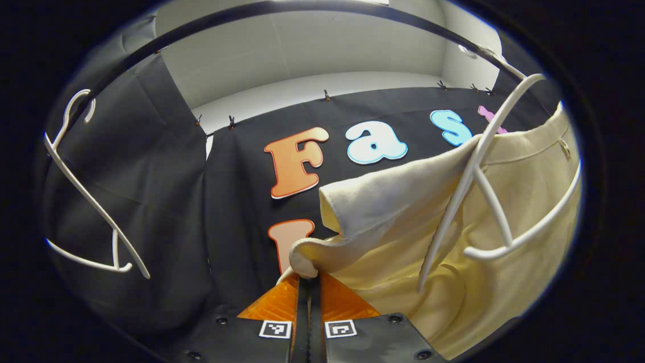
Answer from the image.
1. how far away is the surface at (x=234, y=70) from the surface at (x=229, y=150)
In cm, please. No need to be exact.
127 centimetres
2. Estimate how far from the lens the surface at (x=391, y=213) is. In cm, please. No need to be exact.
12 centimetres
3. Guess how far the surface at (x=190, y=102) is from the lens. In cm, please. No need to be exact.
146 centimetres
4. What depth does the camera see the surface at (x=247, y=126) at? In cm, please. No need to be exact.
91 centimetres
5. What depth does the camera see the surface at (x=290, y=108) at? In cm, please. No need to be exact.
93 centimetres
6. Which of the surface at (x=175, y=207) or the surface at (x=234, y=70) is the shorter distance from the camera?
the surface at (x=175, y=207)
